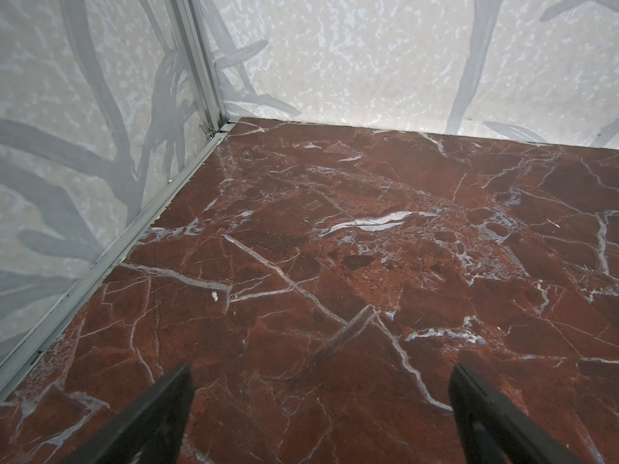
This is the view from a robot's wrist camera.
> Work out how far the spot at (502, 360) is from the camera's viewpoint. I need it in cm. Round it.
17 cm
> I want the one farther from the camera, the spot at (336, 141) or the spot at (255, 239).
the spot at (336, 141)
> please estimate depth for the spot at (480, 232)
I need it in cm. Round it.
24 cm
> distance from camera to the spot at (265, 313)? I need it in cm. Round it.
20 cm
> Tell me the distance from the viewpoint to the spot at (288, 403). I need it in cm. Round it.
16 cm
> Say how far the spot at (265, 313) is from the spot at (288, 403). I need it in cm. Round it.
6 cm
